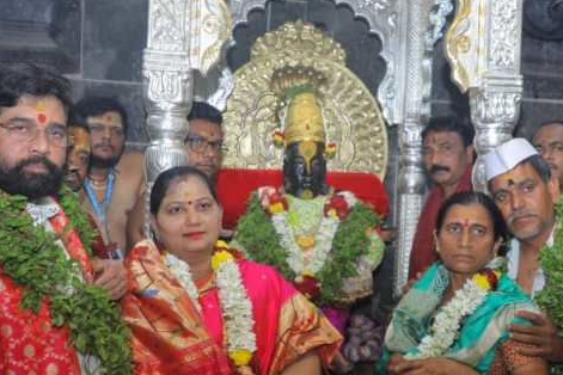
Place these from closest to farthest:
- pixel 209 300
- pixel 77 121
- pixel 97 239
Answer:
pixel 209 300 < pixel 97 239 < pixel 77 121

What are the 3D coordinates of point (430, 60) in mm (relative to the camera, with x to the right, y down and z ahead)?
(1276, -1085, 6006)

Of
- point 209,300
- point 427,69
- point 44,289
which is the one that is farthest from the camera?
point 427,69

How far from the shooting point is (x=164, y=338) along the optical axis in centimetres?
263

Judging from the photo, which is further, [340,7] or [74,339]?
[340,7]

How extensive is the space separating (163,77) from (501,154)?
1901 millimetres

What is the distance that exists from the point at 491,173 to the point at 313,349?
126 centimetres

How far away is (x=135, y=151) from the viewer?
5434 millimetres

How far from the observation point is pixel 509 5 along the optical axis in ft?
13.8

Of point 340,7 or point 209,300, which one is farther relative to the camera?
point 340,7

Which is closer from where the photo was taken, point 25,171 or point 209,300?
point 25,171

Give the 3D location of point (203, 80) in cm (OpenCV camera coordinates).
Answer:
(-63, -88, 604)

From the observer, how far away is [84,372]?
2.40 metres

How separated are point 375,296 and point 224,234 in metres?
1.56

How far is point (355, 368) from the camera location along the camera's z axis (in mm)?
4891

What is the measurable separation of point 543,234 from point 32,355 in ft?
7.24

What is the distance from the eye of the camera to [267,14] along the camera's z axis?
247 inches

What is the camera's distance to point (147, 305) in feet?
8.78

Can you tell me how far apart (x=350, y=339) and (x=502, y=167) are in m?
2.17

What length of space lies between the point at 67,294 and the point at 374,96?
4.30 m

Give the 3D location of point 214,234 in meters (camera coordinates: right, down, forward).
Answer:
(-0.27, 0.19, 2.88)

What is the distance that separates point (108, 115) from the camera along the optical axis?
4877mm

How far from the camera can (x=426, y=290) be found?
3.04m
